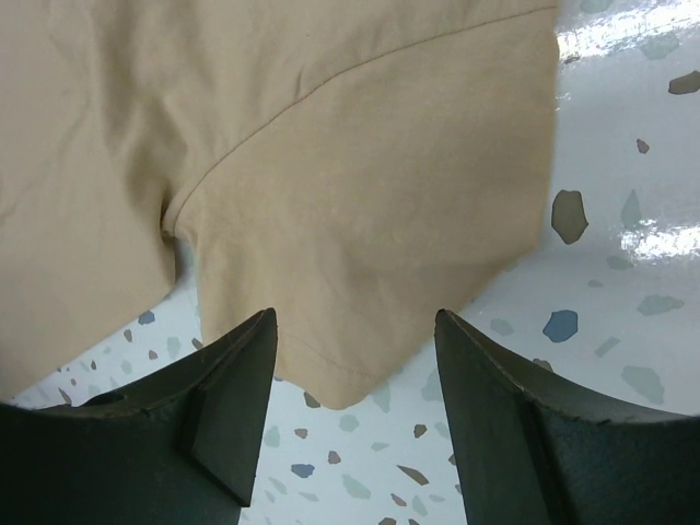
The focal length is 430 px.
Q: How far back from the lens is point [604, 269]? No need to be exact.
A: Estimated at 16 centimeters.
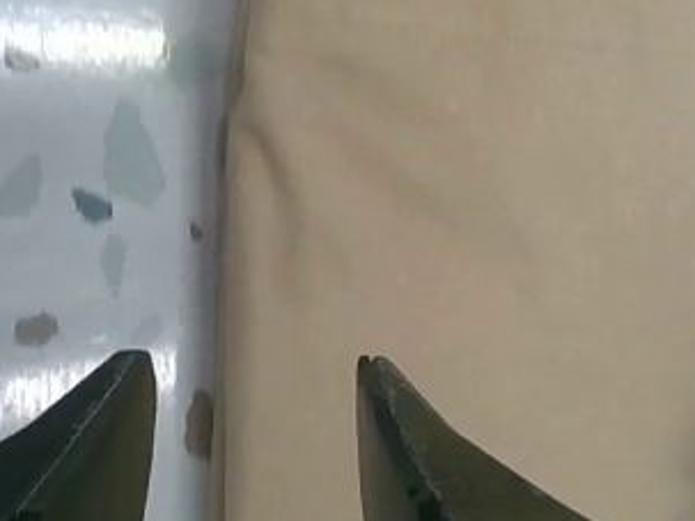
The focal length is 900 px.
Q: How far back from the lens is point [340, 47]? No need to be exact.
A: Estimated at 23 centimeters.
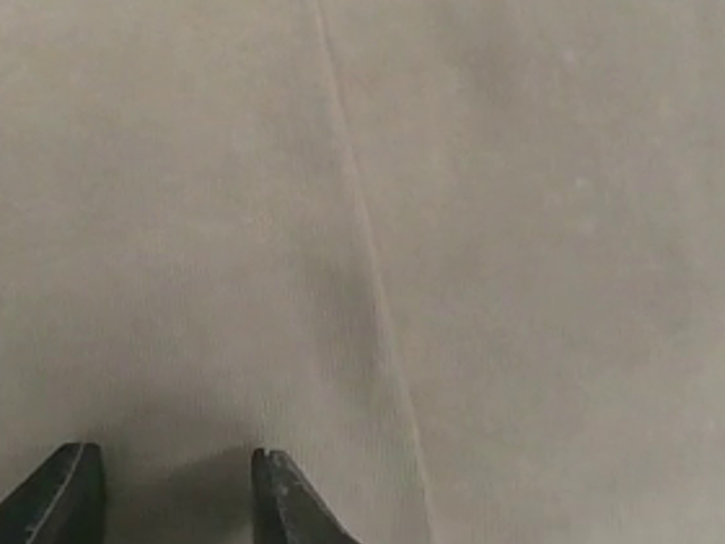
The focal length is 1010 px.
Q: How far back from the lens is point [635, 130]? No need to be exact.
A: Estimated at 17 centimeters.
